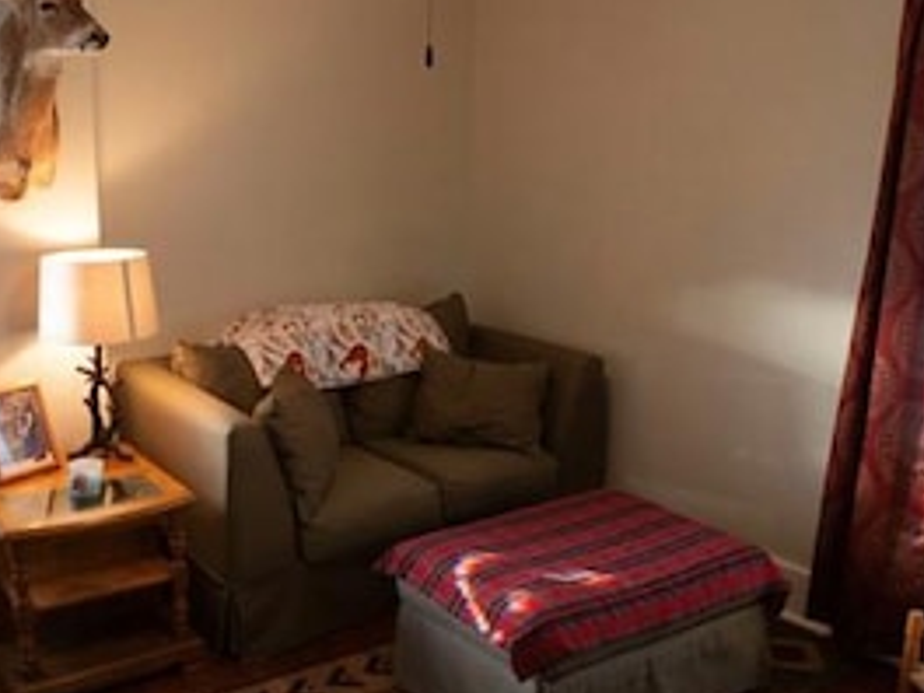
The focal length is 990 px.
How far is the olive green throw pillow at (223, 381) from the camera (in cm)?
362.1
